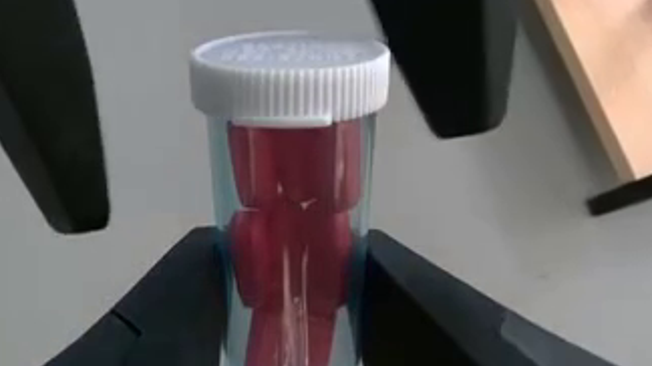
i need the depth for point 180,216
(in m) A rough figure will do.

0.36 m

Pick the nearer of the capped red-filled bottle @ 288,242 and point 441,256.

the capped red-filled bottle @ 288,242

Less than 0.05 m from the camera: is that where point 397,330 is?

no

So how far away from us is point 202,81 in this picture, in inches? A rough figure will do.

3 in

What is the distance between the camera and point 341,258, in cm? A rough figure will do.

9 cm

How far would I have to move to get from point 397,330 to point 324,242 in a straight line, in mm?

15 mm

